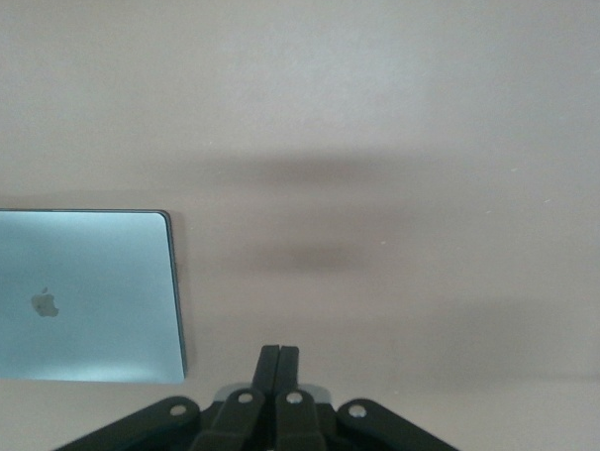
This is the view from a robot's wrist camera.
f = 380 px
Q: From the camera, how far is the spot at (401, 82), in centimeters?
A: It's about 36.2cm away.
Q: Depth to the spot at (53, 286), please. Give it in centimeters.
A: About 43.3cm.
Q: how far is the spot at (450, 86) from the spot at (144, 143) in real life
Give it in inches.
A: I get 12.1in.
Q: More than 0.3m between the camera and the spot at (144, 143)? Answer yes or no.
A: yes
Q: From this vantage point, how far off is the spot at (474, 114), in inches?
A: It's roughly 14.4in from the lens.
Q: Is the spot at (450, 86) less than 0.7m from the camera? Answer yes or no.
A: yes
